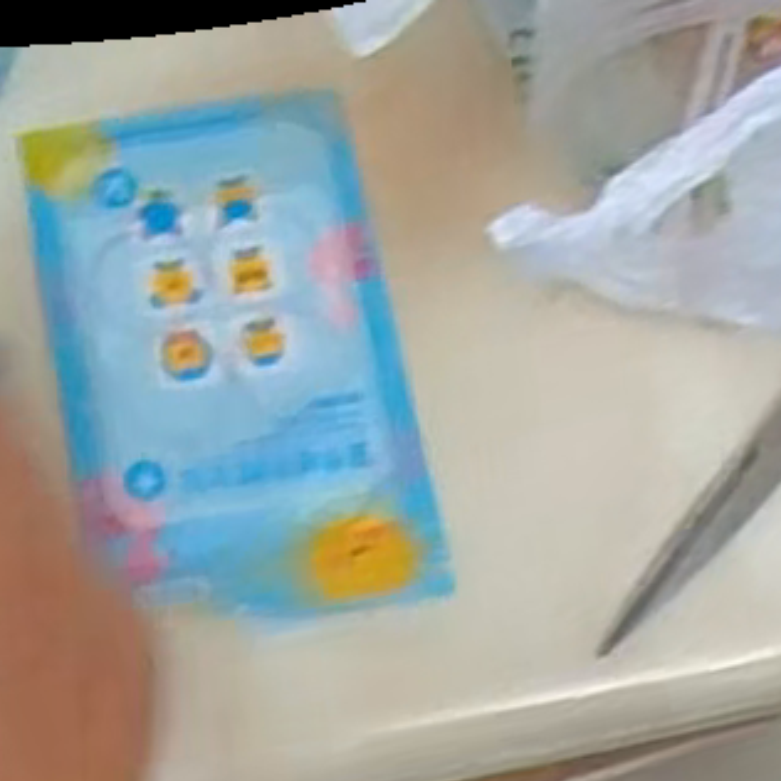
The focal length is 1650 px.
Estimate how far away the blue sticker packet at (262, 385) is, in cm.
42.7
